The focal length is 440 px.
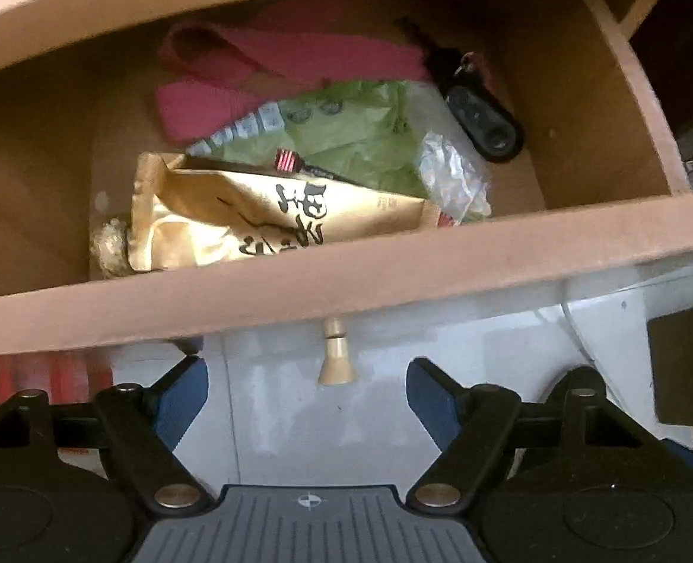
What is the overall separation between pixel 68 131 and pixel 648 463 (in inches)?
12.10

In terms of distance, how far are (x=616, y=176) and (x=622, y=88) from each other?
0.042 m

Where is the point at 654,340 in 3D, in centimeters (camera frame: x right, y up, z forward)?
(39.5, -7.5, 46.7)

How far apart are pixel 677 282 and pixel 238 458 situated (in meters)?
0.612

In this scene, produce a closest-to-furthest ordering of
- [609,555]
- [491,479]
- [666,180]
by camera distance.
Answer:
[609,555], [491,479], [666,180]

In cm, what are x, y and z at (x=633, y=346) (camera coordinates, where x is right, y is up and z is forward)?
(36.3, -8.1, 47.3)

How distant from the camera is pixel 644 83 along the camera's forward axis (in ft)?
0.506

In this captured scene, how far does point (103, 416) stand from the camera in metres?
0.081

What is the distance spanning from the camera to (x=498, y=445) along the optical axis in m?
0.078

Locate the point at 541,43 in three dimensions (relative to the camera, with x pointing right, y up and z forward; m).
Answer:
(0.117, 0.136, 0.215)

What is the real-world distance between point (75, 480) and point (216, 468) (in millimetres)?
462

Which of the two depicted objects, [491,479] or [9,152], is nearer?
[491,479]

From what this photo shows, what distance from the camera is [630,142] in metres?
0.166

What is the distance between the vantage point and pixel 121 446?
0.072 meters

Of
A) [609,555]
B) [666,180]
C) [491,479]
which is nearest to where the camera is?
[609,555]

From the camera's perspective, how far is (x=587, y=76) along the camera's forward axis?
185 millimetres

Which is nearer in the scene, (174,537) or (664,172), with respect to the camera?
(174,537)

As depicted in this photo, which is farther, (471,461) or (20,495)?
(471,461)

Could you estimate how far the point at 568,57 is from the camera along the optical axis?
19.5cm

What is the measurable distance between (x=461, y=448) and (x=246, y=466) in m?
0.454

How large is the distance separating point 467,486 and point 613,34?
0.207 metres

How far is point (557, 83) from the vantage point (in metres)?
0.212

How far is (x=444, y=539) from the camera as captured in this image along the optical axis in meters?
0.054
